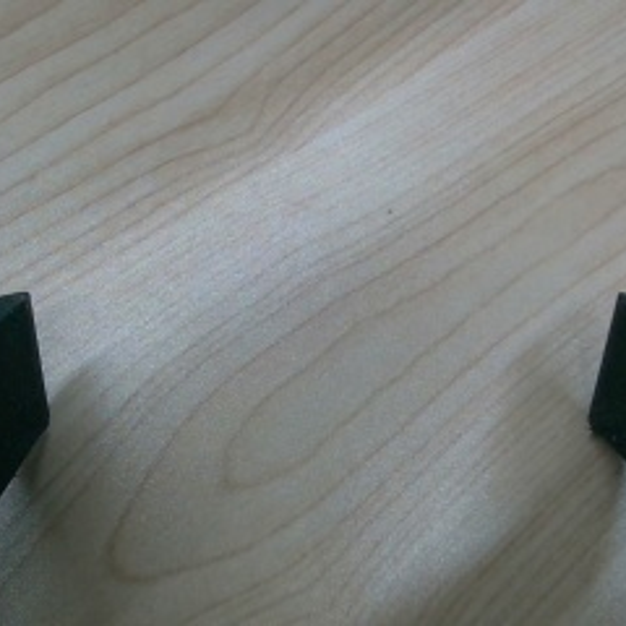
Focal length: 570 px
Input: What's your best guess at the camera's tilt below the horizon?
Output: Roughly 66 deg.
